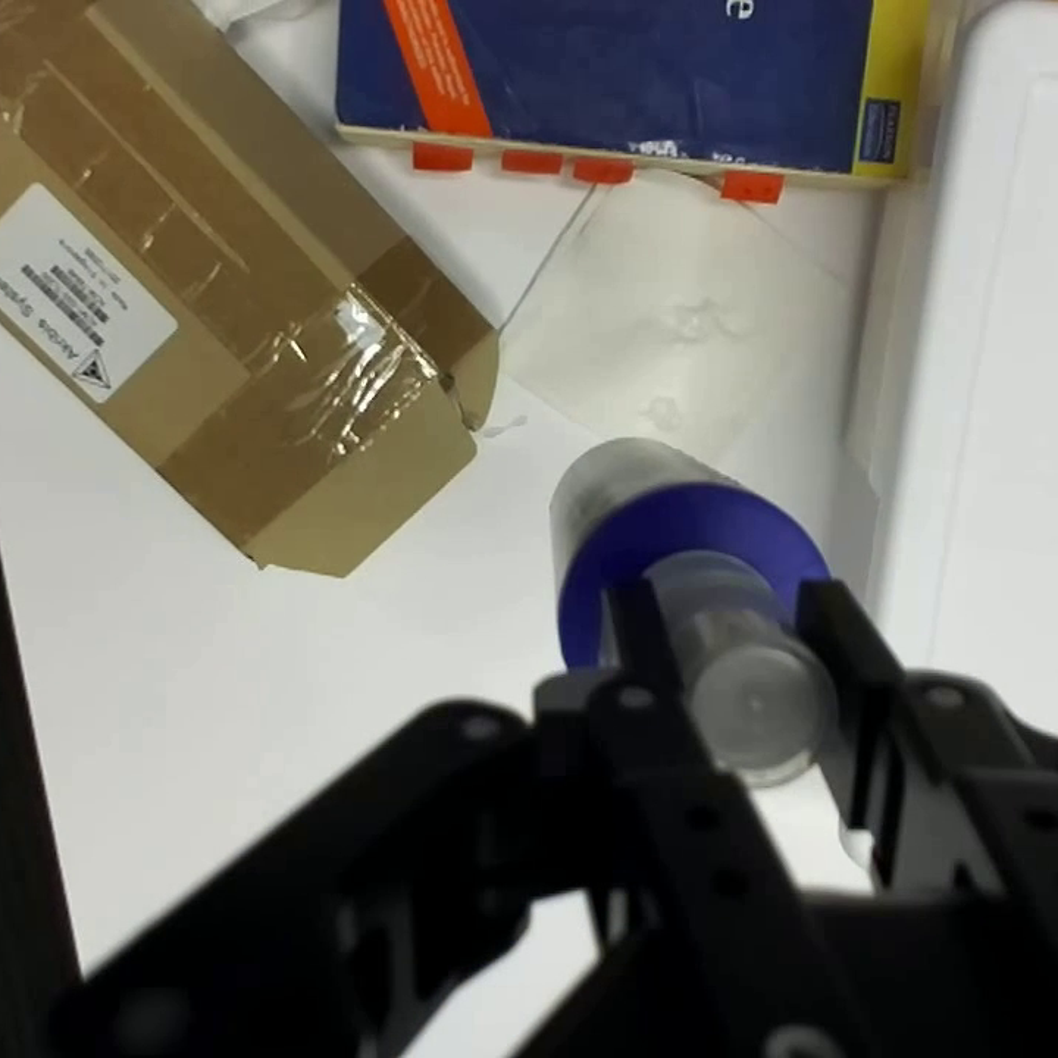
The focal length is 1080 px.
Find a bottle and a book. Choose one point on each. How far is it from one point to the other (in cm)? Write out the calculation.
Bottle: pixel (673, 520), depth ≈ 18.8 cm
Book: pixel (631, 77), depth ≈ 44.0 cm
Gap across the image ≈ 18.4 cm
Depth gap = 44.0 - 18.8 = 25.2 cm
Straight-line distance = sqrt(gap across the image^2 + depth gap^2) = sqrt(18.4^2 + 25.2^2) = 31.2 cm
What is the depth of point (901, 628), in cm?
42.9
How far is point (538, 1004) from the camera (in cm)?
59.5
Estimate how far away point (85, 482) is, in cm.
50.4
